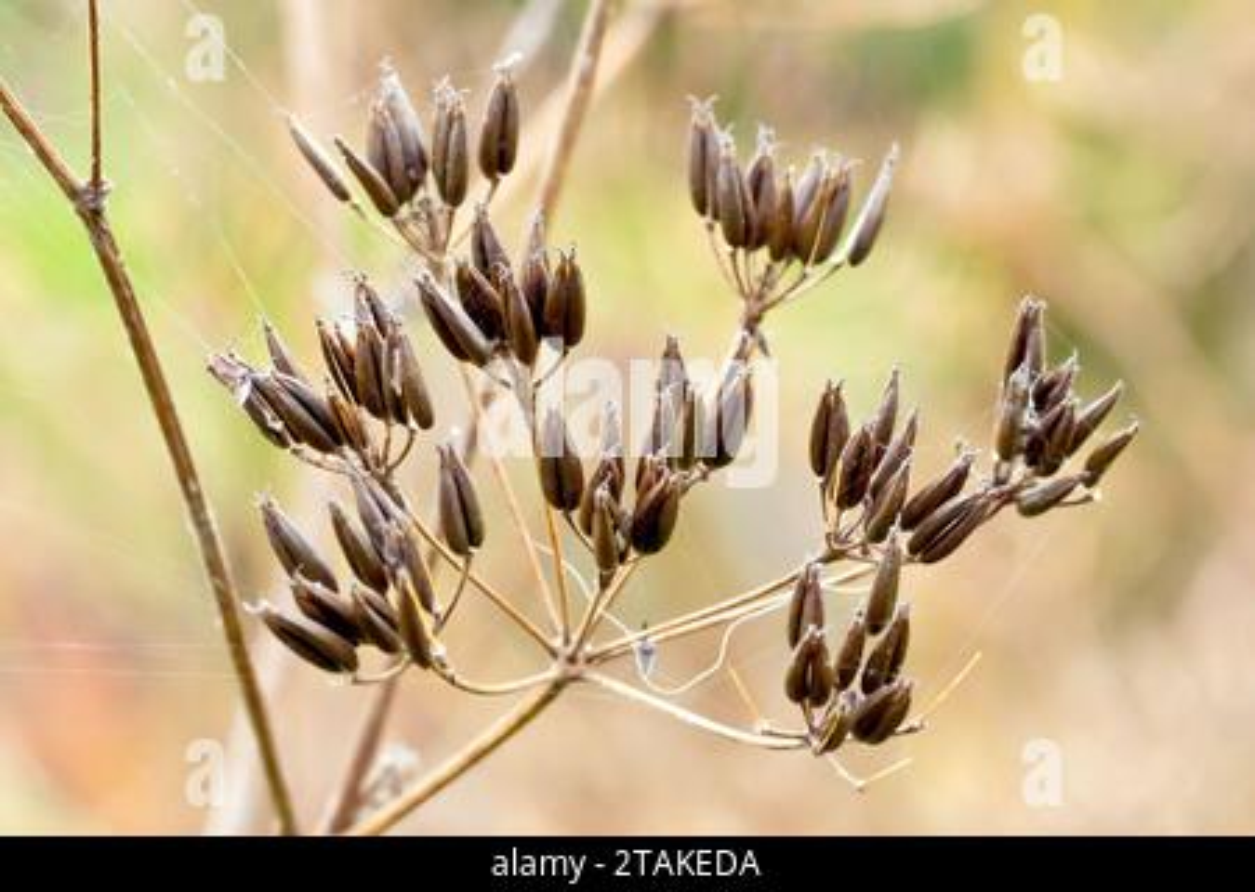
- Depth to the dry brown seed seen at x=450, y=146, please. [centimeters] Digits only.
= 19.4
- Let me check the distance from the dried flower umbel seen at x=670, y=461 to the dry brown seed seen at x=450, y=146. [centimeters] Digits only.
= 2.8
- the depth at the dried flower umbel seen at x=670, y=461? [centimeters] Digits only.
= 18.3
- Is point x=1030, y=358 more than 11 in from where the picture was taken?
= No.
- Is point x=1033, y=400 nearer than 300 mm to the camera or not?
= Yes.
